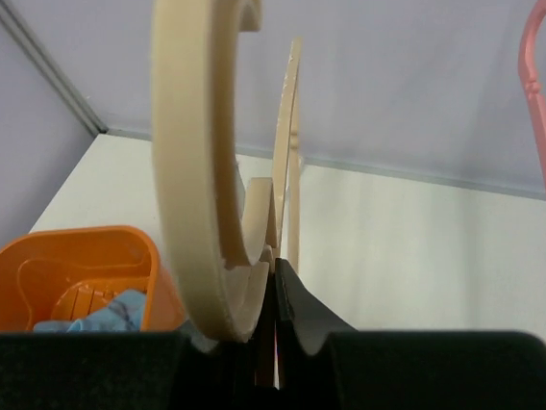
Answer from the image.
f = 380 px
camera-to-pixel x=533, y=326 distance (centimeters) = 52.6
camera-to-pixel x=395, y=277 distance (centimeters) = 59.8
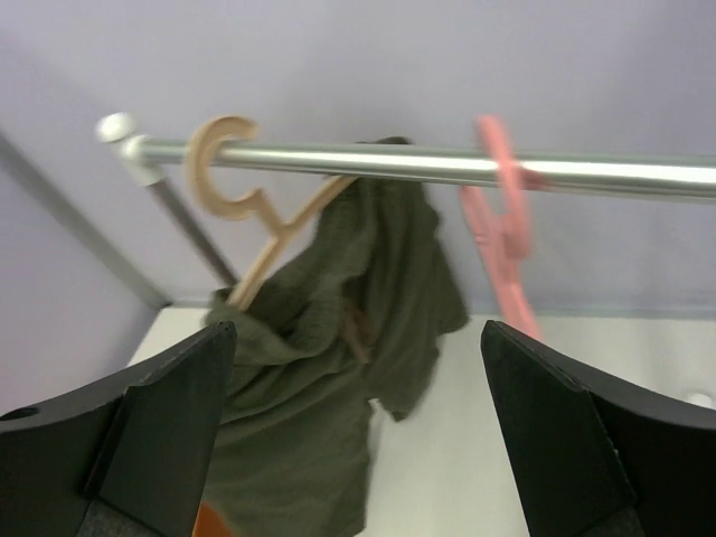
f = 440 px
camera-to-pixel x=81, y=227 distance (centimeters) = 88.0
camera-to-pixel x=669, y=110 distance (centimeters) = 45.6
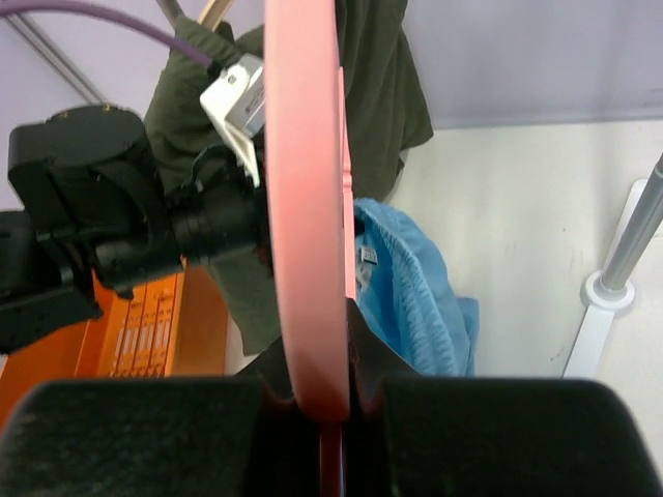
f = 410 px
camera-to-pixel x=516, y=274 distance (centimeters) = 58.3
camera-to-pixel x=237, y=348 distance (centimeters) = 63.1
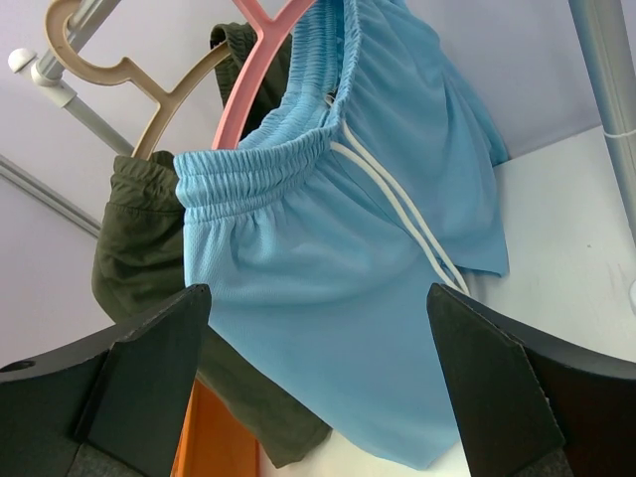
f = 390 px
camera-to-pixel x=540, y=449 distance (centimeters) = 7.6
camera-to-pixel x=484, y=92 distance (centimeters) = 60.0
